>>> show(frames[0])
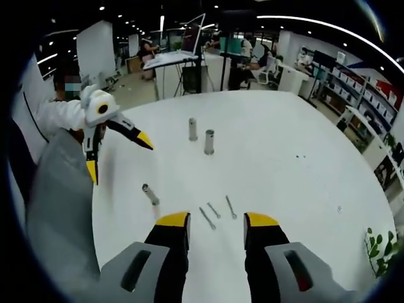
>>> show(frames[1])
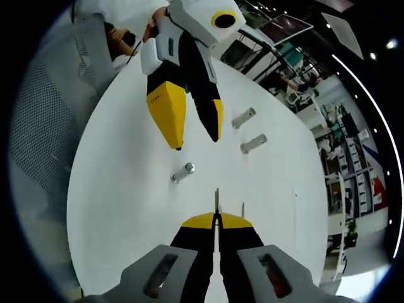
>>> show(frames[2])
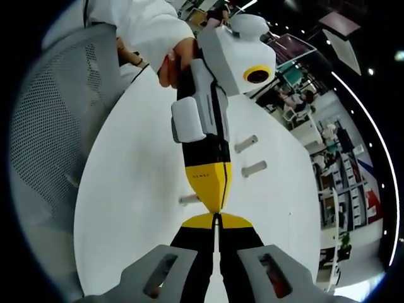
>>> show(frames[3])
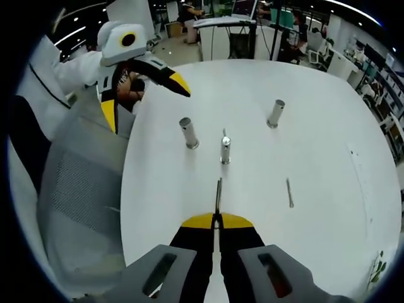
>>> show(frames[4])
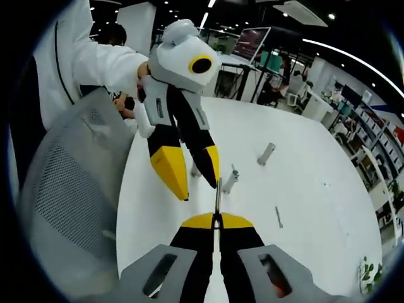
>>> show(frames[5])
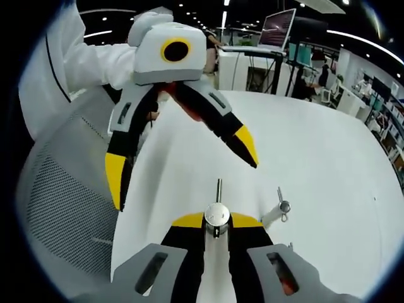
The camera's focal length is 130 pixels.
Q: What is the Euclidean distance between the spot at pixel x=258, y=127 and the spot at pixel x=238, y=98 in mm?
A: 167 millimeters
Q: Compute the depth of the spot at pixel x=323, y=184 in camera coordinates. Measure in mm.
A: 186 millimeters
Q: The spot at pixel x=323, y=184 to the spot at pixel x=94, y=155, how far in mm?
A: 419 millimeters
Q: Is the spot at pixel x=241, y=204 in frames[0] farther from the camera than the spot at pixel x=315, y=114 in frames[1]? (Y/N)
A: N
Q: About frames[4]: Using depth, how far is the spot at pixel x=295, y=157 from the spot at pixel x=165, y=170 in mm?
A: 433 millimeters
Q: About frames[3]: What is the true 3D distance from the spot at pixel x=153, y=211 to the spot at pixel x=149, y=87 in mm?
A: 391 millimeters
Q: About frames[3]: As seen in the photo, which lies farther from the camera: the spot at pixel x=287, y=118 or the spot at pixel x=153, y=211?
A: the spot at pixel x=287, y=118
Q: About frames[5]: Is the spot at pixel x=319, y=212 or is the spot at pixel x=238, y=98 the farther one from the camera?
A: the spot at pixel x=238, y=98
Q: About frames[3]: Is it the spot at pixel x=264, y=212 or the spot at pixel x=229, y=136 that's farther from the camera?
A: the spot at pixel x=229, y=136
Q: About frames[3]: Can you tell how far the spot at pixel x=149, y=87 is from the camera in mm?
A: 388 millimeters
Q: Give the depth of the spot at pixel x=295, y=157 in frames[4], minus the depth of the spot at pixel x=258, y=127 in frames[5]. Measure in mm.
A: 94 millimeters
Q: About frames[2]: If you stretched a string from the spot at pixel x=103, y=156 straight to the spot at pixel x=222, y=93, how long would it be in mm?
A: 201 millimeters
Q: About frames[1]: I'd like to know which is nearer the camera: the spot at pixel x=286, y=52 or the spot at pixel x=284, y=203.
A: the spot at pixel x=284, y=203
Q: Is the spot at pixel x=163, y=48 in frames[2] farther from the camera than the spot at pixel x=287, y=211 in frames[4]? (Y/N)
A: N
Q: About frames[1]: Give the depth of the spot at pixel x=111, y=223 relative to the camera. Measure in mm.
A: 132 millimeters
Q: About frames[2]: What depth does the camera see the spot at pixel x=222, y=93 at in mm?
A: 143 millimeters
